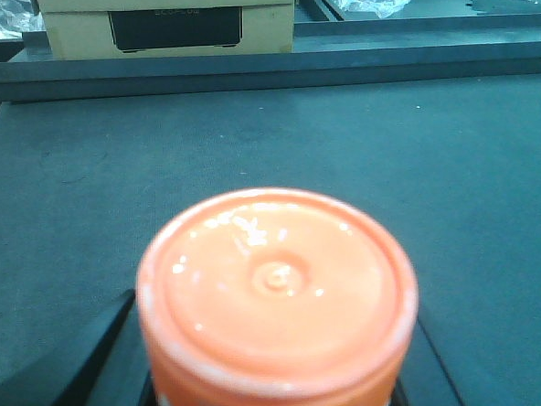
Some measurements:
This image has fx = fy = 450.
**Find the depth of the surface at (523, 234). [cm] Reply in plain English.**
In camera coordinates, the surface at (523, 234) has a depth of 62.5 cm.

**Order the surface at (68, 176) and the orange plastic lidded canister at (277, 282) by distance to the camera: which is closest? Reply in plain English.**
The nearer to the camera, of the surface at (68, 176) and the orange plastic lidded canister at (277, 282), is the orange plastic lidded canister at (277, 282).

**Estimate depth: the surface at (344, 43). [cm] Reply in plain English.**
The surface at (344, 43) sits 108.9 cm from the camera.

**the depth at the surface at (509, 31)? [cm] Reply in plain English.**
The depth of the surface at (509, 31) is 118.2 cm.

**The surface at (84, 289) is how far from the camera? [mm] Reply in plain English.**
The z-distance from the camera to the surface at (84, 289) is 525 mm.

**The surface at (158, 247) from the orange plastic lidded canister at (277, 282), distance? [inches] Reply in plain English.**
The distance separating the surface at (158, 247) and the orange plastic lidded canister at (277, 282) is roughly 1.0 in.

